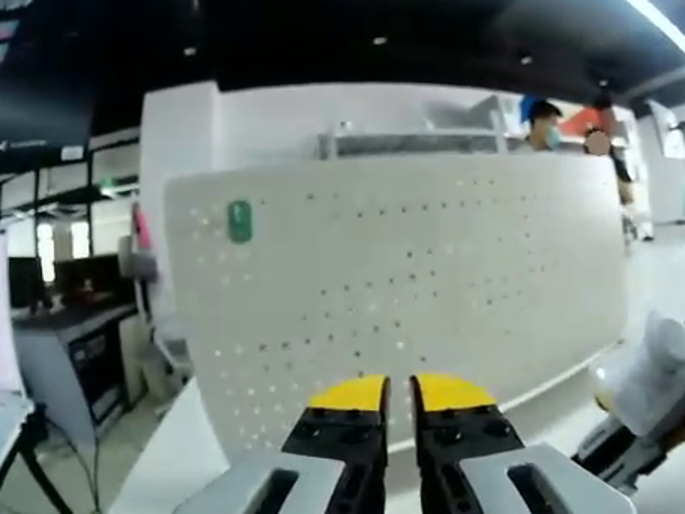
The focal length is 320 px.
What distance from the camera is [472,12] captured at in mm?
1847

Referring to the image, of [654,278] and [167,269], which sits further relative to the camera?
[167,269]

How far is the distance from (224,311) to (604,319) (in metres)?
0.601

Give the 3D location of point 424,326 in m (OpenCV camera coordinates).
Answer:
(0.095, 0.084, 0.365)

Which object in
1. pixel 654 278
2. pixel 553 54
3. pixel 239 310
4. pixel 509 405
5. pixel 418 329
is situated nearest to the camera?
pixel 239 310

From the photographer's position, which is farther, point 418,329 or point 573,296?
point 573,296

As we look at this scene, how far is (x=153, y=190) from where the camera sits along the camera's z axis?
7.717 feet

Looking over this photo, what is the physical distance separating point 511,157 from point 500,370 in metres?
0.300

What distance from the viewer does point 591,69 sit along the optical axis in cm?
235.4

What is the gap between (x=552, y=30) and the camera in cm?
190.8

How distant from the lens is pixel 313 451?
0.234 ft

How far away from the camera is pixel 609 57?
2.085m

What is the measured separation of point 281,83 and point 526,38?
236.0 centimetres

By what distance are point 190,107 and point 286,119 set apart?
3.013ft

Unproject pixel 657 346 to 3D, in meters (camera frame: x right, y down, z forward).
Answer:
(0.181, 0.062, 0.114)

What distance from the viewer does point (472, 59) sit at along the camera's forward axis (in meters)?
2.427

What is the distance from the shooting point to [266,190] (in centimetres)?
33.0

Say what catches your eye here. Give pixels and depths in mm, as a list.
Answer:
- white pegboard (407, 272): 359 mm
